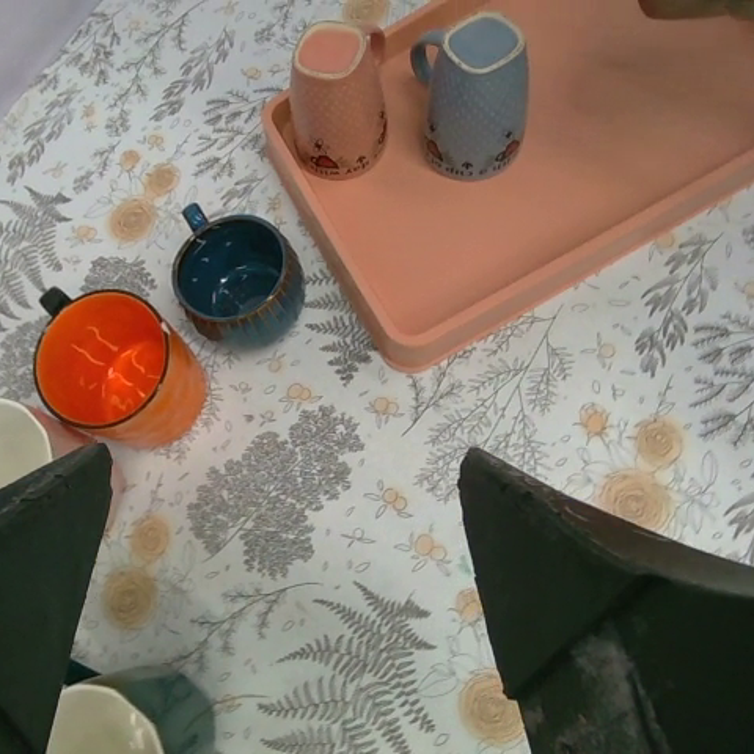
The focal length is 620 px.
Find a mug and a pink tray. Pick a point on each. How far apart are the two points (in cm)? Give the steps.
Mug: at (476, 121), depth ≈ 37.7 cm
Pink tray: at (657, 117), depth ≈ 41.7 cm
Difference in the image plane ≈ 13.9 cm
Depth difference = 41.7 - 37.7 = 4.0 cm
Distance = √(difference in the image plane² + depth difference²) = √(13.9² + 4.0²) = 14.5 cm
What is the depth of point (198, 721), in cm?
34.8
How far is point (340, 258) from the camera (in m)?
0.409
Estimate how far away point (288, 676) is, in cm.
37.7
